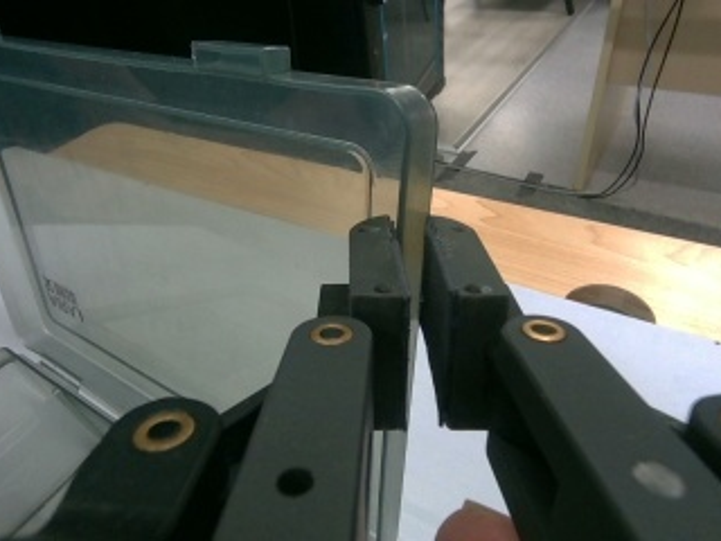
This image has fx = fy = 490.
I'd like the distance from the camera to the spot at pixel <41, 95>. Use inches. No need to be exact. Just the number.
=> 7
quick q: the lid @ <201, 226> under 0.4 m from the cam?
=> yes
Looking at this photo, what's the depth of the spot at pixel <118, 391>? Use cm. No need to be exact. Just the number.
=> 21
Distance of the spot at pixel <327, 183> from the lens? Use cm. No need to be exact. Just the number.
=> 11
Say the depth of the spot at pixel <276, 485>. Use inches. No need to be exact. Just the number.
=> 2
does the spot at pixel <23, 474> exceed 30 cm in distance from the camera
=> no
